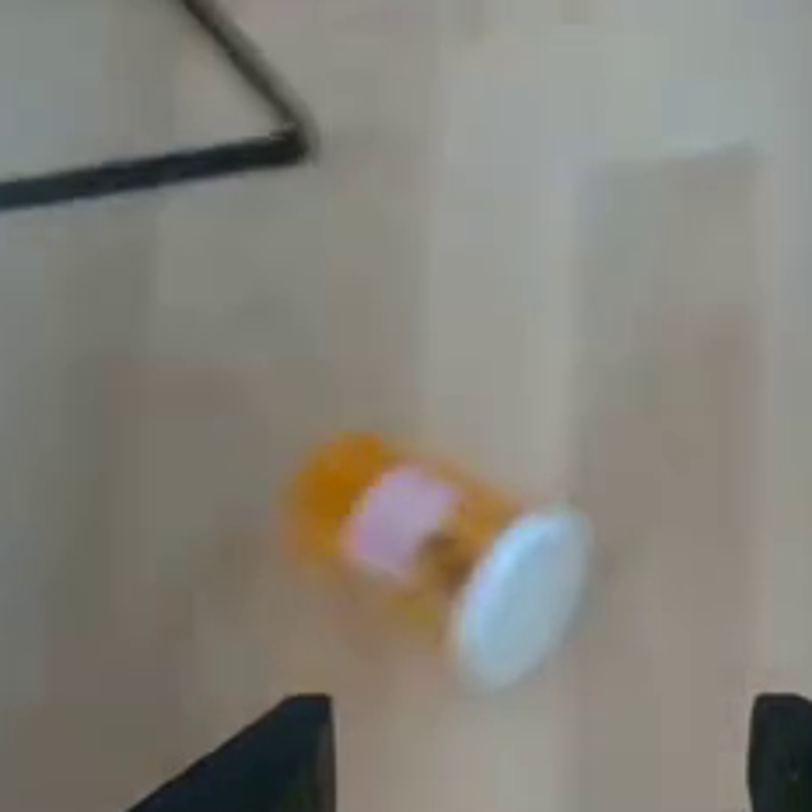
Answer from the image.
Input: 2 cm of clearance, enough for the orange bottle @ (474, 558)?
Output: no
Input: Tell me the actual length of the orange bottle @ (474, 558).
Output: The longest visible dimension of the orange bottle @ (474, 558) is 7.7 cm.
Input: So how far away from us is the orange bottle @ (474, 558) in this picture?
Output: The camera is separated from the orange bottle @ (474, 558) by 25.9 cm.
